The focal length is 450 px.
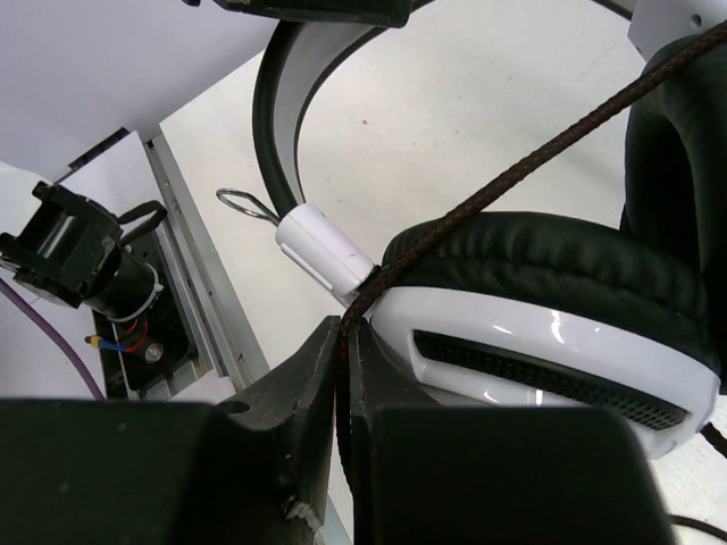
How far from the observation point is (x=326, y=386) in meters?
0.09

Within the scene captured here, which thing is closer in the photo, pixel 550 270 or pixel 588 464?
pixel 588 464

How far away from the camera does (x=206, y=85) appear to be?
0.65 m

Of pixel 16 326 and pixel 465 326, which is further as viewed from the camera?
pixel 16 326

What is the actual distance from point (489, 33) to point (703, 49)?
42.4cm

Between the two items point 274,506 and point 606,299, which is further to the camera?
point 606,299

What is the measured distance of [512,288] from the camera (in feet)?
0.34

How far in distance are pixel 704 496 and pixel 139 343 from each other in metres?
0.44

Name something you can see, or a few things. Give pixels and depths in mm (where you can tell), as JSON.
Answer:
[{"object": "black cushion", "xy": [534, 256], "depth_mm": 104}, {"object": "braided black cord", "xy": [500, 182]}]

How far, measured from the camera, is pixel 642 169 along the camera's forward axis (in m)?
0.15

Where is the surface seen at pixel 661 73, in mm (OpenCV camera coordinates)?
(85, -59, 126)

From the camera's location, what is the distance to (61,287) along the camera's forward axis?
0.35m

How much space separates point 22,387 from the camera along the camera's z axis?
0.47 m

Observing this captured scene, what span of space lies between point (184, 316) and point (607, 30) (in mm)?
499

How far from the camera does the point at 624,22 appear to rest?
1.401 feet

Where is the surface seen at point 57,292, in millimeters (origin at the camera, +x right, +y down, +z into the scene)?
(-247, 10, 355)

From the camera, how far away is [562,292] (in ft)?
0.33

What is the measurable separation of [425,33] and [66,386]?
553mm
